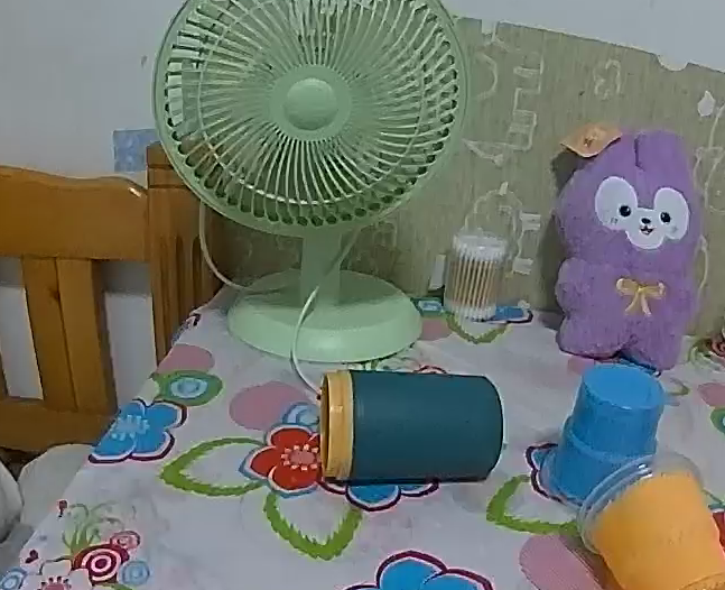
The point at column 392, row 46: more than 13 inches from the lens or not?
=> yes
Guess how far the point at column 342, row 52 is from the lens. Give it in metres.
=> around 0.44 metres
